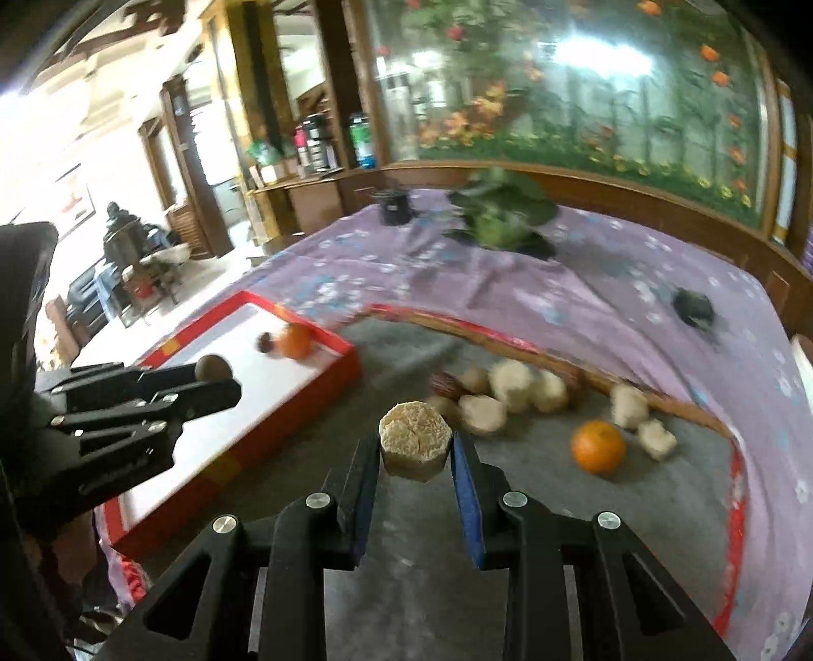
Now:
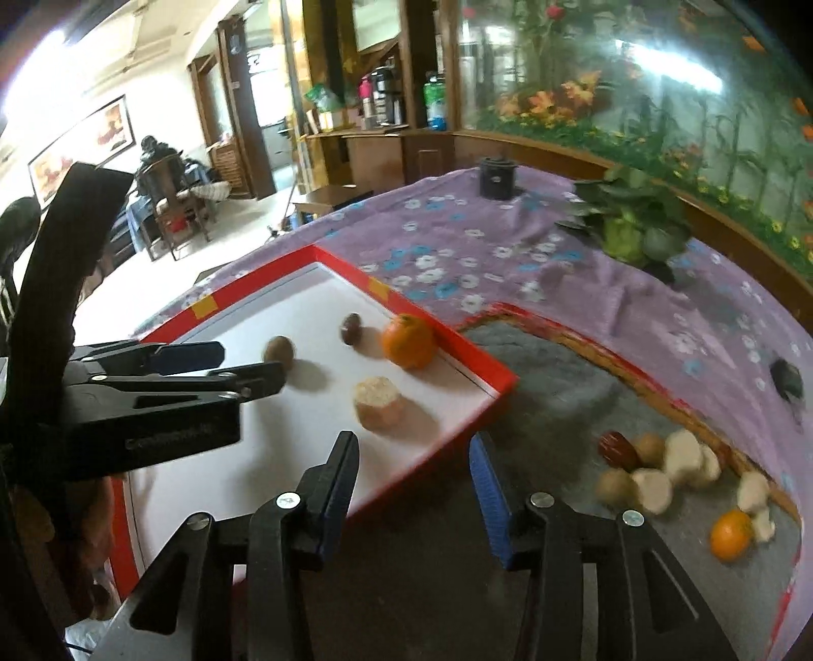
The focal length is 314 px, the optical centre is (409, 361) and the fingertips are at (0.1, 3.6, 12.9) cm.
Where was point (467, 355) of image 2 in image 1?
[329, 340]
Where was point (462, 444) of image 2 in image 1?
[308, 397]
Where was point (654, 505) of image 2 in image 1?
[483, 424]
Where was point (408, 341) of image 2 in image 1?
[291, 340]
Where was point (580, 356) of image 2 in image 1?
[427, 328]
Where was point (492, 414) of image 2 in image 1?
[335, 375]
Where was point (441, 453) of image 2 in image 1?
[287, 405]
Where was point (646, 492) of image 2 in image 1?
[474, 414]
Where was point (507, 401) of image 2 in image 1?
[360, 368]
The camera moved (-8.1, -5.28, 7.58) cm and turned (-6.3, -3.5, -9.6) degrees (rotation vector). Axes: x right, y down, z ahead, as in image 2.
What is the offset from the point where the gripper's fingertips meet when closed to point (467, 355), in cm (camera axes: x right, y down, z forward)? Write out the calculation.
In image 1: (329, 340)
Lens distortion: small
Corrected for the turn = (329, 340) rotated by (6.3, 3.5, 9.6) degrees = (355, 294)
Parallax in x = 355 - 467 = -112 px
Pixels from centre = 355 - 409 = -54 px
Depth = (focal length · move right - pixels from centre · move ahead) / parallax = (314 · (-8.1) - (-54) · 7.58) / (-112) = (-2543.4 - (-409.32)) / (-112) = -2134.08 / (-112) = 19.1 cm
Right of the camera = (x - centre x) · depth / focal length = (467 - 409) · 19.1 / 314 = 3.5 cm
Down from the camera = (y - centre y) · depth / focal length = (355 - 361) · 19.1 / 314 = -0.4 cm
Offset = (right, down, depth) - fingertips = (3.5, -0.4, 19.1) - (0.1, 3.6, 12.9) = (3.4, -4.0, 6.2) cm
Between the fingers? no
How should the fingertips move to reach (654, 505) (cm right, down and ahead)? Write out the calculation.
In image 1: (483, 424)
Lens distortion: too large to triangulate
Depth by eye ≈ 12.0 cm
Right of the camera ≈ 13.5 cm
Down from the camera ≈ 7.9 cm
Offset = (right, down, depth) - fingertips = (13.5, 7.9, 12.0) - (0.1, 3.6, 12.9) = (13.4, 4.3, -0.9) cm
Between the fingers? no
